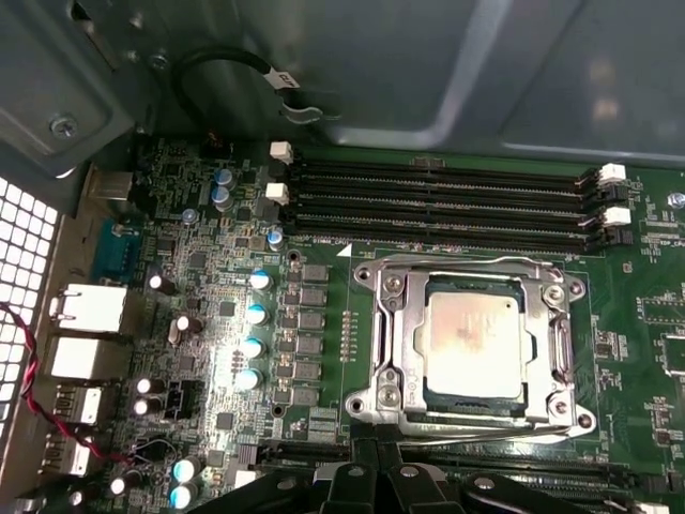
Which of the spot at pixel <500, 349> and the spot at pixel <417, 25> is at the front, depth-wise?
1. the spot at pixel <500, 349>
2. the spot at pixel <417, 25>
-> 2.
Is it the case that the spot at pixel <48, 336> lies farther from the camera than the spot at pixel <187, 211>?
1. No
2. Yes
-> 1.
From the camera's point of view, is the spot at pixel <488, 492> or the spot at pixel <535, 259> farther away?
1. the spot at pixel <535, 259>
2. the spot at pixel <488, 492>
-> 1.
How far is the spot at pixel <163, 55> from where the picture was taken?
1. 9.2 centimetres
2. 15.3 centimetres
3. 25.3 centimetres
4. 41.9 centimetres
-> 2.
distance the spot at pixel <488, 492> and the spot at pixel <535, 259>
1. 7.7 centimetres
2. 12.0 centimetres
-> 2.
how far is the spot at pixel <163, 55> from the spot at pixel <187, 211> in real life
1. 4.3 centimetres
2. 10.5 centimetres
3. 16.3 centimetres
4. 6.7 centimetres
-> 4.
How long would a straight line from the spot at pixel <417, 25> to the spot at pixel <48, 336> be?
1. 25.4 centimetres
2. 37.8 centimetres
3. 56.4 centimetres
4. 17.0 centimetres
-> 4.
